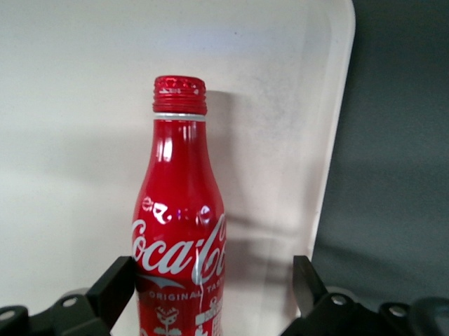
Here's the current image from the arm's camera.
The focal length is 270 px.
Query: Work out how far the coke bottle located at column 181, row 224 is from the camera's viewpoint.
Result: 13.1 cm from the camera.
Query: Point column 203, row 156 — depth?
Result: Depth: 14.4 cm.
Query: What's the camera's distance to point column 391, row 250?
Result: I'd say 17.1 cm.
